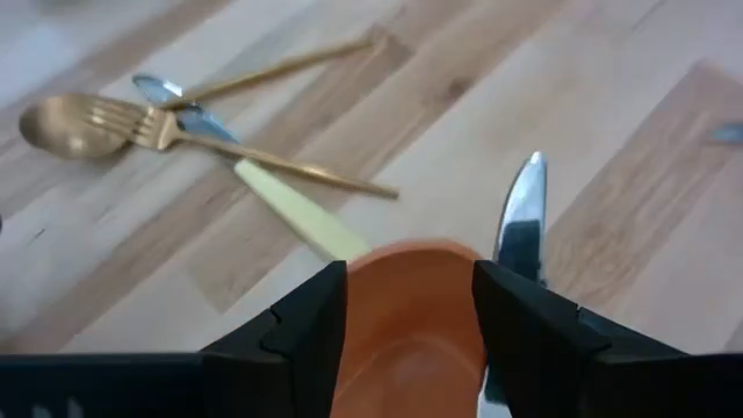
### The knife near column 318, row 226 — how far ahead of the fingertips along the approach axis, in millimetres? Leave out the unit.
84

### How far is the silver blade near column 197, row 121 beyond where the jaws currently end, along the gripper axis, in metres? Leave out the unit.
0.139

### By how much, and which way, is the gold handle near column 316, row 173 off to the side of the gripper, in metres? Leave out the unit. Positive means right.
-0.044

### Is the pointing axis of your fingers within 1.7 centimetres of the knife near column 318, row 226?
No.

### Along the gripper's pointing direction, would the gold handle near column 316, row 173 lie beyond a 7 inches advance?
No.

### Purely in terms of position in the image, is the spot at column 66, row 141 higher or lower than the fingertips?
Higher.

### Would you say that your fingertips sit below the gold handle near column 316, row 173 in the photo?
Yes.

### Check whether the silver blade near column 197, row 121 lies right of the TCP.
No.

